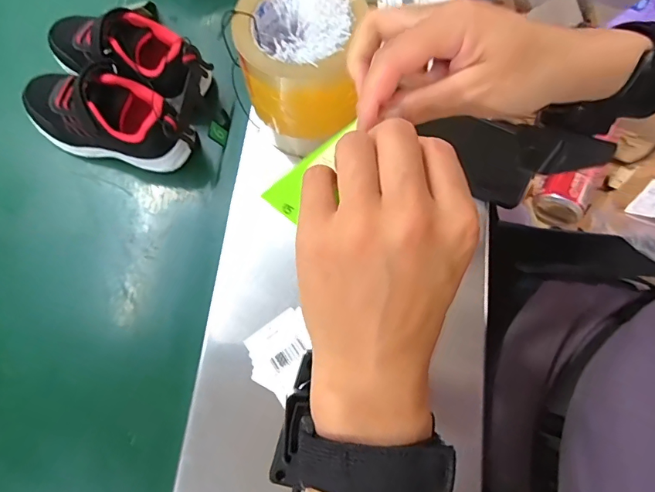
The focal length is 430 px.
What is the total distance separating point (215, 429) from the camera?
364 mm

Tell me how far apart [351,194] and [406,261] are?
0.114 feet

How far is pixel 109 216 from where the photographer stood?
438mm

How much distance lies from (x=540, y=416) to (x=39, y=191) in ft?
1.68

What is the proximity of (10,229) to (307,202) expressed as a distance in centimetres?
40.8

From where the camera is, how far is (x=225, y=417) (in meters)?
0.37

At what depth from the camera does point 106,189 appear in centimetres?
44.6

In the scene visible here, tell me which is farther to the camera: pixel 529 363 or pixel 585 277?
pixel 585 277

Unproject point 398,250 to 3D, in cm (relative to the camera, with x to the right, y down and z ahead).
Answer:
(2.7, 0.2, 16.3)

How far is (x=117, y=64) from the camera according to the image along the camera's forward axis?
1.360ft

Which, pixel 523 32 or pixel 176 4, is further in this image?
pixel 176 4

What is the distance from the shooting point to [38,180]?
454 mm

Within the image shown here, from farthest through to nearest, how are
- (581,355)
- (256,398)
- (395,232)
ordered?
(256,398)
(581,355)
(395,232)

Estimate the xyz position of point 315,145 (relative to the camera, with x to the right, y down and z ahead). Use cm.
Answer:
(-1.1, -9.6, 41.2)

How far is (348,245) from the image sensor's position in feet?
0.55

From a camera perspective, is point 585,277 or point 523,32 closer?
point 523,32

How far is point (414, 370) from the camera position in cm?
18.0

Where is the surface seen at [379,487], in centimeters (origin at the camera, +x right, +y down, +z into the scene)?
(2.1, 9.6, 17.1)

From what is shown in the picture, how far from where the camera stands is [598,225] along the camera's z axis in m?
0.45

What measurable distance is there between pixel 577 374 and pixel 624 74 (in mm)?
213

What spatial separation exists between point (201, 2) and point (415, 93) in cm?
44.4

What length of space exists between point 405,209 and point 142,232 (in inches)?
13.49

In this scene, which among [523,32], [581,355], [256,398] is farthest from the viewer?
[256,398]
